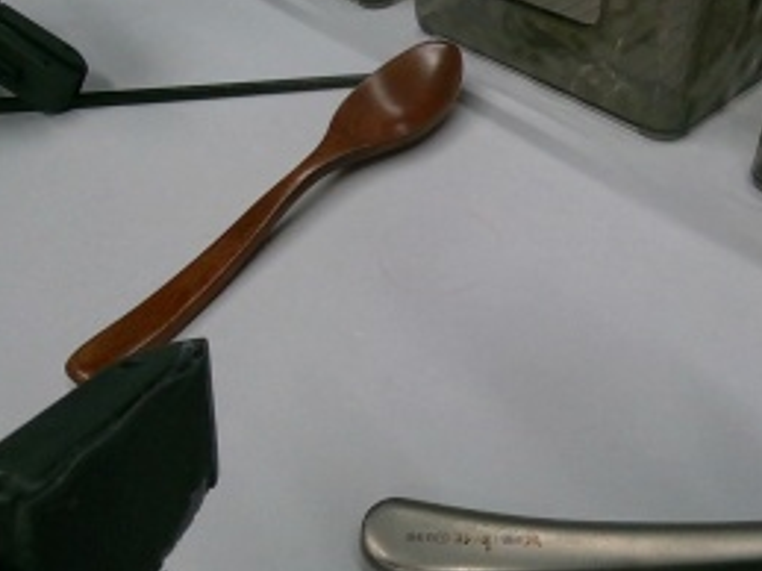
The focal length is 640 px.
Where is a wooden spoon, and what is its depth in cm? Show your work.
Location: (392, 110)
Opposite edges: (68, 369), (461, 55)
Span in the image = sqrt((461 - 68)^2 + (369 - 55)^2) = 503 px
True span ≈ 17.5 cm
Depth = focal length * true span / span in the image = 640 * 17.5 / 503 = 22.3 cm
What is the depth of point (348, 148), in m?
0.233
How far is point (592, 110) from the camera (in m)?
0.250
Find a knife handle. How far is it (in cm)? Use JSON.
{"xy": [431, 543], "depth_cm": 14.3}
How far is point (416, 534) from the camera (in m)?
0.145
